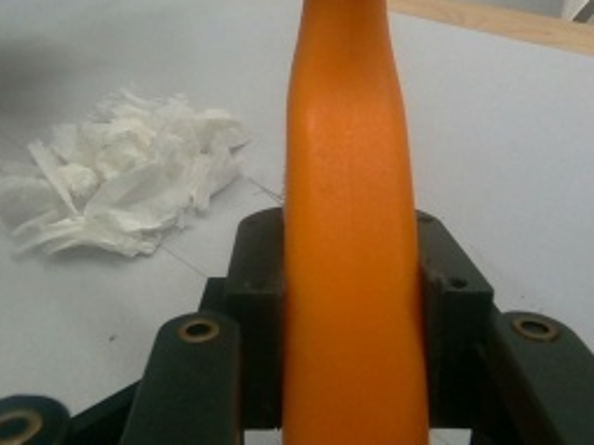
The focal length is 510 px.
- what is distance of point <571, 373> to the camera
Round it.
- Its depth is about 6 centimetres.
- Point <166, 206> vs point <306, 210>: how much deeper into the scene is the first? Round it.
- Around 17 centimetres deeper.
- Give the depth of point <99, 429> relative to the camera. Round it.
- Maybe 6 centimetres.
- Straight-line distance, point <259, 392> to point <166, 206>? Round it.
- Around 20 centimetres.
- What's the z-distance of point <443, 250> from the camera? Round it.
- Roughly 9 centimetres.
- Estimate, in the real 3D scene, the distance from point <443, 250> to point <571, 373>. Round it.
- Straight line: 3 centimetres.
